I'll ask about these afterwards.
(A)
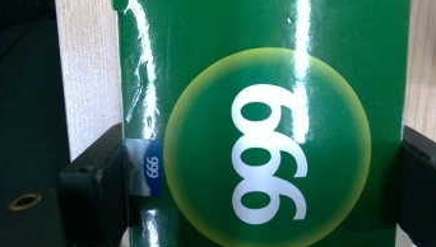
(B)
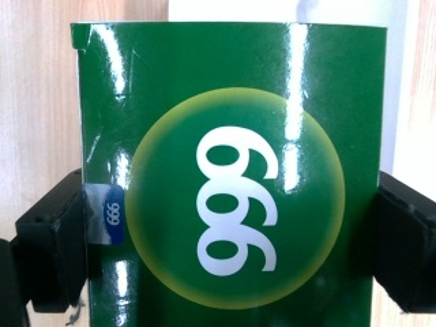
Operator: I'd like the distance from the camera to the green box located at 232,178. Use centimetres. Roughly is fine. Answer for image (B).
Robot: 8cm
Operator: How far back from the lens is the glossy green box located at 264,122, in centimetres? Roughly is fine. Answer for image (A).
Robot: 7cm
